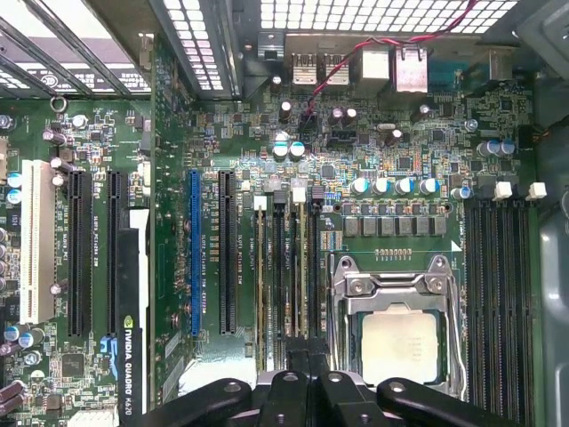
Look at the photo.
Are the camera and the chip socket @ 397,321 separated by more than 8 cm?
yes
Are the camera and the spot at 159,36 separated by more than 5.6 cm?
yes
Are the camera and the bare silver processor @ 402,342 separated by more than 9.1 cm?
yes
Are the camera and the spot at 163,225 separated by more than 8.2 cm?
yes
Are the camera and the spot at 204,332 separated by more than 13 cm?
yes
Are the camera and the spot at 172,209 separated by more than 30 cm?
no
